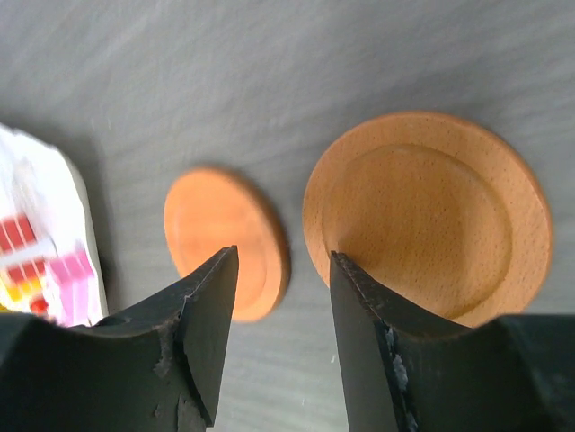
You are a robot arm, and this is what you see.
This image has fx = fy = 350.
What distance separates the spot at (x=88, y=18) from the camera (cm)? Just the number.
20.3
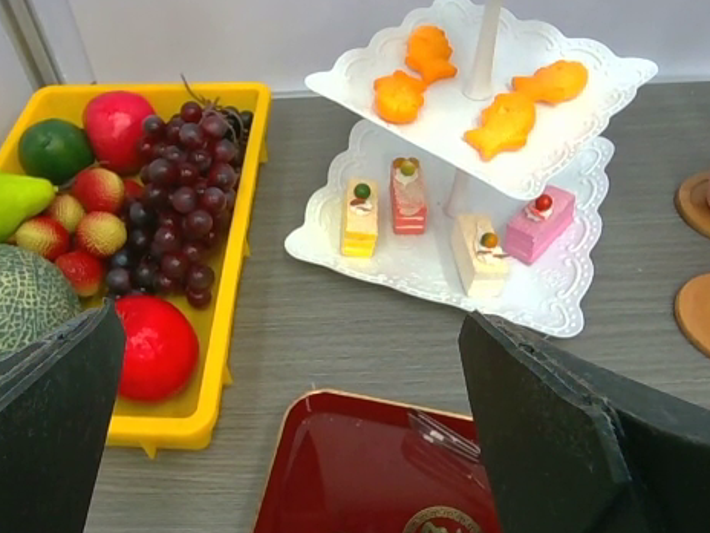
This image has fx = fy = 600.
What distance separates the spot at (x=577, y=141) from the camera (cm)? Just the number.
41.5
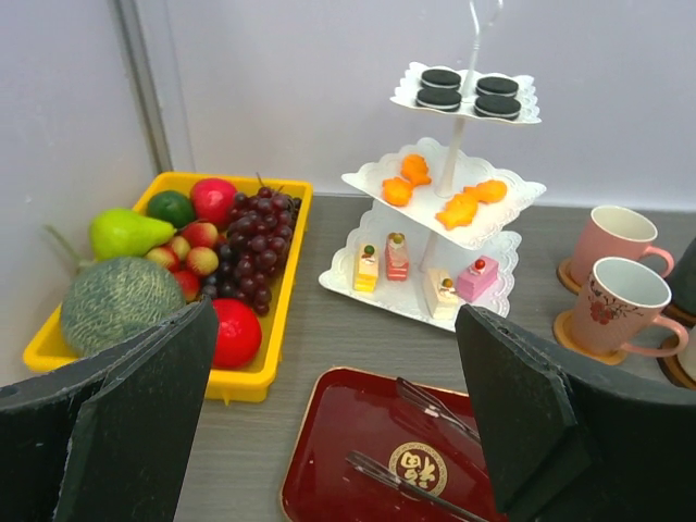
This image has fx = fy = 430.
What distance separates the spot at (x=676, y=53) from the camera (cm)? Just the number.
65.1
